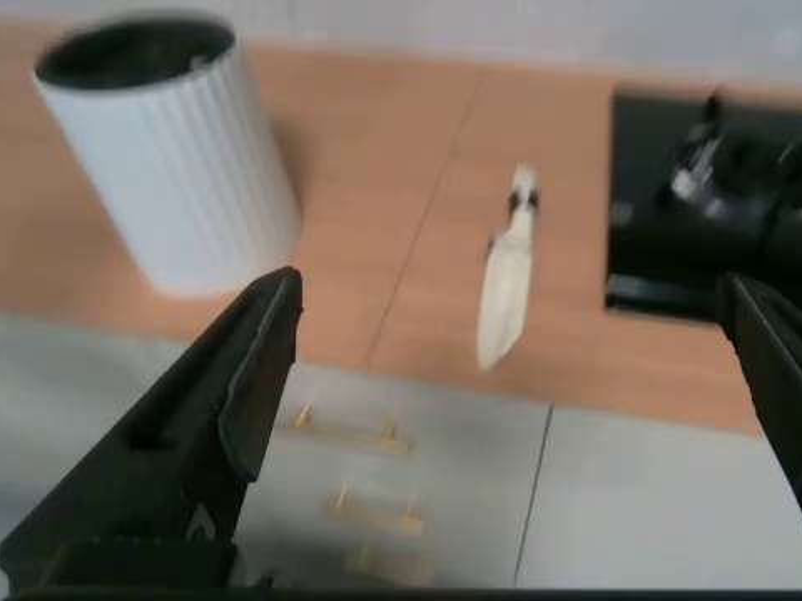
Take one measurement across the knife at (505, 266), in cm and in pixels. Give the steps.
Physical size ≈ 4.1 cm
Edges: (487, 264), (530, 270)
Size in pixels = √((530 − 487)² + (270 − 264)²) = 43 px
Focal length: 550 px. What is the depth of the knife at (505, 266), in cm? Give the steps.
Depth = focal length × physical size / size in pixels = 550 × 4.1 / 43 = 52.4 cm
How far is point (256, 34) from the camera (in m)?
0.890
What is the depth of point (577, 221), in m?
0.579
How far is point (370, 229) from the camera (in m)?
0.573
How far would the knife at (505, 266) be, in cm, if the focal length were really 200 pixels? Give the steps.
Depth = focal length × physical size / size in pixels = 200 × 4.1 / 43 = 19.1 cm
